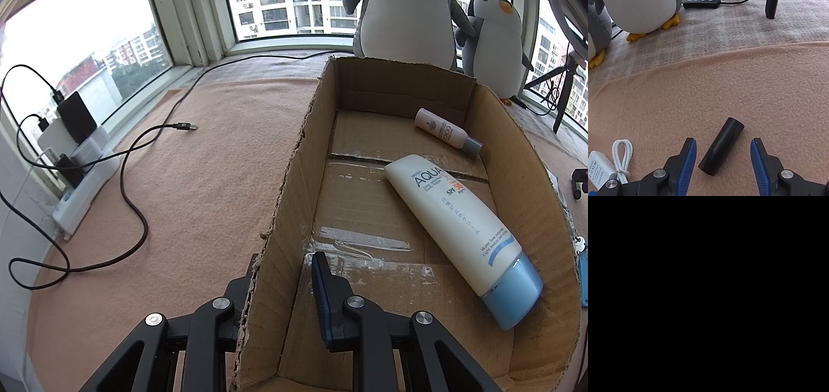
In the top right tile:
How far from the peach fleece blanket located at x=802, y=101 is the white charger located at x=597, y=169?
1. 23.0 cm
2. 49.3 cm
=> 1.
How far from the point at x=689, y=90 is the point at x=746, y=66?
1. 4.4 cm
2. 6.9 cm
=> 2.
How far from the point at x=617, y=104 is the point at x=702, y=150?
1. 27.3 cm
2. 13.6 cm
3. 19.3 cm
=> 2.
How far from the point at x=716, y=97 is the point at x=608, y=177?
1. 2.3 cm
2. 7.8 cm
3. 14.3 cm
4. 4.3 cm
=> 3.
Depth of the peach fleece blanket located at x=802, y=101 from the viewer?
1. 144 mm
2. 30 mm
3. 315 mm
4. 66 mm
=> 1.
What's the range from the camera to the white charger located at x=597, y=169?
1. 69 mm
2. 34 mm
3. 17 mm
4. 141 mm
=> 4.
